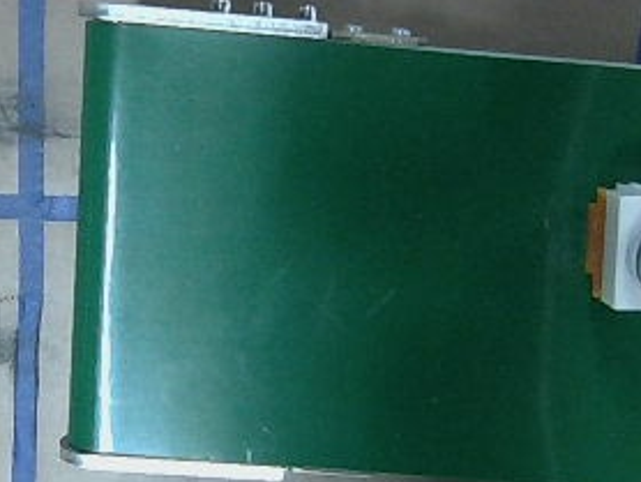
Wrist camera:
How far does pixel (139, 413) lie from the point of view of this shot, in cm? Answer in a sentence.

The range from the camera to pixel (139, 413) is 37.1 centimeters.

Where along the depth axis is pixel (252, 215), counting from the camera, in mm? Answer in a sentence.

In this image, the depth of pixel (252, 215) is roughly 363 millimeters.

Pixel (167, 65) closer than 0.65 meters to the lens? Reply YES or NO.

YES

